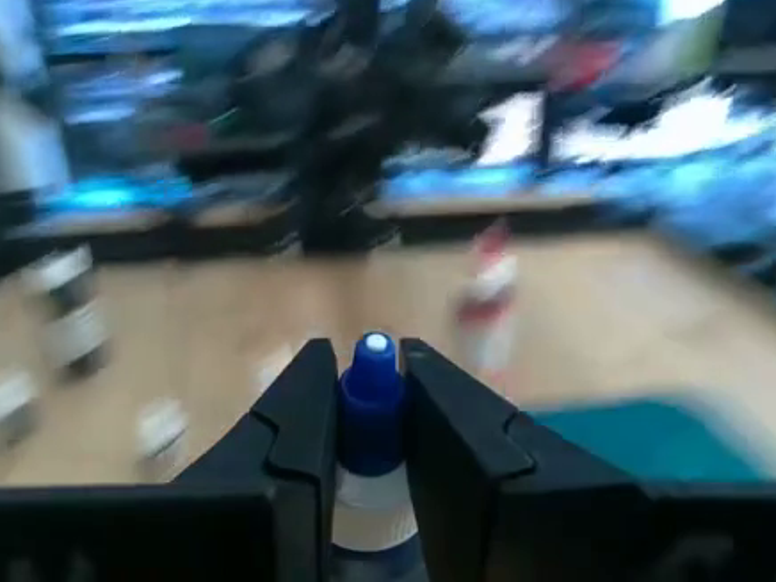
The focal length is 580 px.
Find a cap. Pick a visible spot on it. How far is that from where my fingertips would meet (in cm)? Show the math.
Where the fingertips would meet: pixel (373, 361), depth ≈ 10.9 cm
Cap: pixel (371, 383), depth ≈ 8.9 cm
Forward = object depth - fingertip depth = 8.9 - 10.9 = -2.0 cm
Right of the fingertips ≈ -0.2 cm
Down from the fingertips ≈ 0.0 cm
Straight-line distance = √(forward² + right² + down²) = √((-2.0)² + (-0.2)² + 0.0²) = 2.0 cm
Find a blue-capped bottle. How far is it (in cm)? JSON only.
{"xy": [374, 522], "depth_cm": 9.2}
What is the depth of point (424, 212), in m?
0.732
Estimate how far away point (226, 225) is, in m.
0.684
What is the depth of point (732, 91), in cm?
253.4
